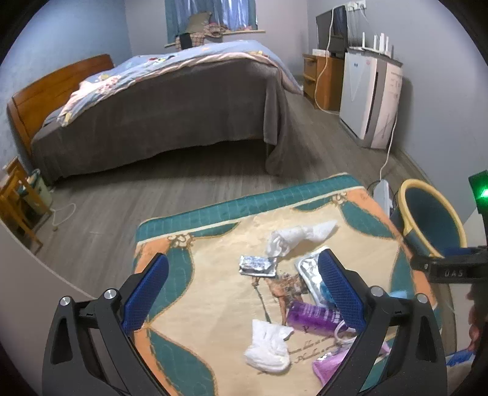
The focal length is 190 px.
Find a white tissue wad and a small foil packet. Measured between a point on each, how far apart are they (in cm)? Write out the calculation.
White tissue wad: at (268, 355), depth ~ 17.7 cm
Small foil packet: at (253, 266), depth ~ 27.9 cm
Difference in the image plane ~ 9.6 cm
Depth difference = 27.9 - 17.7 = 10.2 cm
Total distance = sqrt(difference in the image plane**2 + depth difference**2) = sqrt(9.6**2 + 10.2**2) = 14.0 cm
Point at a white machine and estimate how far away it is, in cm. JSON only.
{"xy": [371, 86], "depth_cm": 68.2}
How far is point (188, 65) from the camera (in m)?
0.575
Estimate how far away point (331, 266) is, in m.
0.089
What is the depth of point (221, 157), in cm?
92.9
